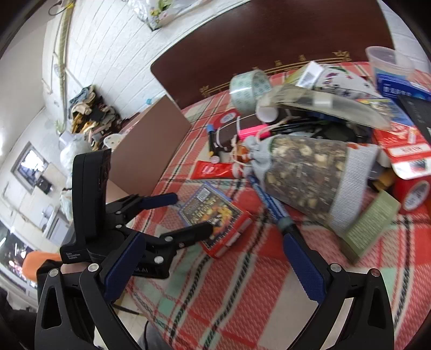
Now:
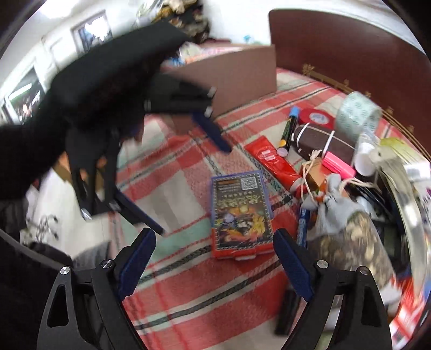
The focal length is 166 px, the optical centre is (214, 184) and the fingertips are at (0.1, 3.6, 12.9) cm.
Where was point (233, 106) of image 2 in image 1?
[168, 159]
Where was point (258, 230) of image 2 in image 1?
[227, 215]
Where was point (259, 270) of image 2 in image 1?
[253, 241]
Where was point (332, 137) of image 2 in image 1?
[239, 120]
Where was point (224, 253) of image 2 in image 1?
[215, 248]
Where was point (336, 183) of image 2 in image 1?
[251, 141]
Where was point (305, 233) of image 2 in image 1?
[261, 189]
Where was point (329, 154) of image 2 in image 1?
[242, 132]
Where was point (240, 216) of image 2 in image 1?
[210, 217]
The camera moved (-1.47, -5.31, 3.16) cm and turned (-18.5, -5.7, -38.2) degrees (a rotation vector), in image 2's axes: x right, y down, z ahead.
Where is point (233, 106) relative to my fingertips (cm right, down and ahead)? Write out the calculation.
In image 1: (168, 159)
Lens distortion: too large to triangulate
Depth ≈ 28.9 cm
Right of the camera ≈ 3.6 cm
Down from the camera ≈ -14.7 cm
From the fingertips = (right, down, depth) - fingertips = (3.6, -14.7, 28.9) - (0.1, 3.6, 12.9) = (3.5, -18.3, 16.0) cm
Between the fingers? no
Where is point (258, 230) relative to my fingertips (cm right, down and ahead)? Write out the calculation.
In image 1: (227, 215)
Lens distortion: small
With the camera's turn undone = (227, 215) rotated by (18.5, 5.7, 38.2) degrees = (238, 172)
Shift in y = 172 - 230 = -58 px
Pixels from centre = 172 - 184 = -12 px
Depth = (focal length * move down - pixels from centre * move ahead) / shift = (166 * (-5.31) - (-12) * 3.16) / (-58) = (-881.46 - (-37.92)) / (-58) = -843.54 / (-58) = 14.5 cm
Right of the camera ≈ 4.0 cm
Down from the camera ≈ 4.2 cm
From the fingertips = (right, down, depth) - fingertips = (4.0, 4.2, 14.5) - (0.1, 3.6, 12.9) = (3.9, 0.6, 1.6) cm
Between the fingers? maybe
